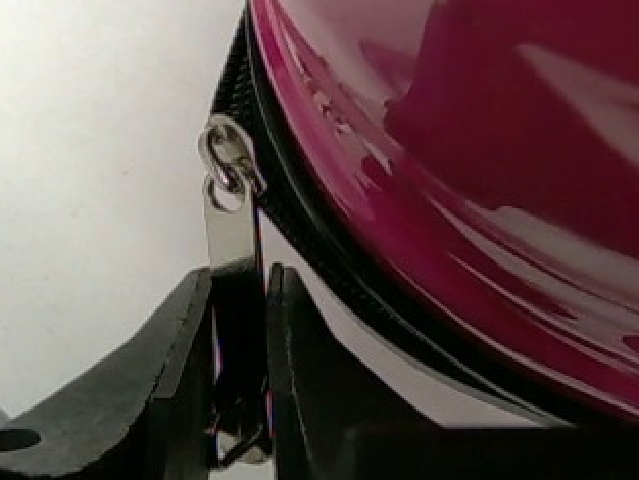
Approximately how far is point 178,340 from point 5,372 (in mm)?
171

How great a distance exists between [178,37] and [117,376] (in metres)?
0.198

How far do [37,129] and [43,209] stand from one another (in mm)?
29

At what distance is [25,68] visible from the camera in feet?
0.908

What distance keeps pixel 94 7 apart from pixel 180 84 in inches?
1.83

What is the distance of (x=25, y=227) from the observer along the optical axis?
264 mm

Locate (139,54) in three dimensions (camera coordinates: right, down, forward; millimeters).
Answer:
(-62, -64, 271)

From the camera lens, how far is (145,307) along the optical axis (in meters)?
0.253

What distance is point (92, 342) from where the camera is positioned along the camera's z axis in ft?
0.829

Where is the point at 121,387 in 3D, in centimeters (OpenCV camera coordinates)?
(-2.2, 1.6, 9.1)

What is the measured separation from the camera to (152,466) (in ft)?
0.250

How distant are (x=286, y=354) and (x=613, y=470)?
7.0 centimetres

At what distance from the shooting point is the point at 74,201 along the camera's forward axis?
0.264 metres

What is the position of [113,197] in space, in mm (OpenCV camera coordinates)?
(-68, -14, 262)

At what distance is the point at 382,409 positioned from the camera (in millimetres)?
85

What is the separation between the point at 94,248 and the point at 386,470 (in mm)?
237

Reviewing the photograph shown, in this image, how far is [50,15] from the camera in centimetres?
28.0

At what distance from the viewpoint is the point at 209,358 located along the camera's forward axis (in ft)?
0.410
